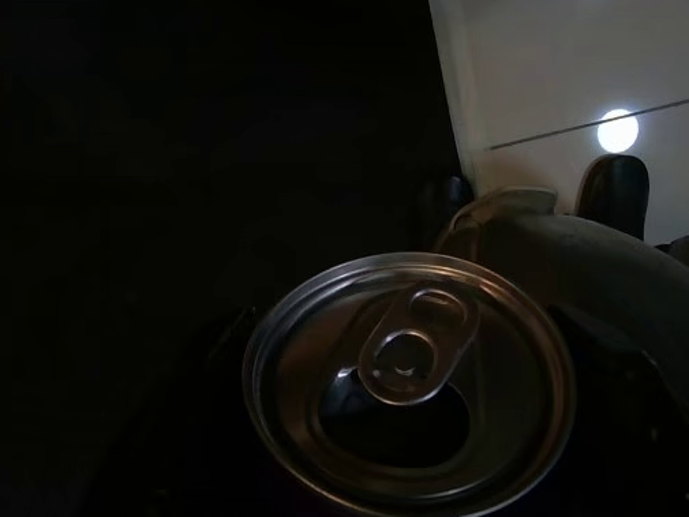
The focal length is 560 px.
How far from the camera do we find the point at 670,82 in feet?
1.819

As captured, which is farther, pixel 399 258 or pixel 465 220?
pixel 465 220

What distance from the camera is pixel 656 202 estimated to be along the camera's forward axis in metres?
0.579

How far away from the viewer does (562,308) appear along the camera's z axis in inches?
3.40

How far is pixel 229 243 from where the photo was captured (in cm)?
59.5

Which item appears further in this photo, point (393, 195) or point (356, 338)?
point (393, 195)

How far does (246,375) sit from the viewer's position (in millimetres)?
79

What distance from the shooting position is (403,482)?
7.0 centimetres

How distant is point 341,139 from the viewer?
1.889ft

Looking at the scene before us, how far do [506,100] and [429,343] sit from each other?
53.4 cm

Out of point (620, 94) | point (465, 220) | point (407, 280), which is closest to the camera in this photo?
point (407, 280)

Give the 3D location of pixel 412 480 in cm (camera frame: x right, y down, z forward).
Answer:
(0.9, 2.9, 7.0)

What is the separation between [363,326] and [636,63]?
586 mm

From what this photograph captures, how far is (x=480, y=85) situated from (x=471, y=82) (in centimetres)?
1.0

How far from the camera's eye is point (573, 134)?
0.569m

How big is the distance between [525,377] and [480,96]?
1.738ft

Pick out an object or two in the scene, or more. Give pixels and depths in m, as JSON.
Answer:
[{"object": "can", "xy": [411, 379], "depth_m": 0.081}]

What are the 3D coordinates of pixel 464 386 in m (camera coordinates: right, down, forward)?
(0.018, 0.019, 0.081)
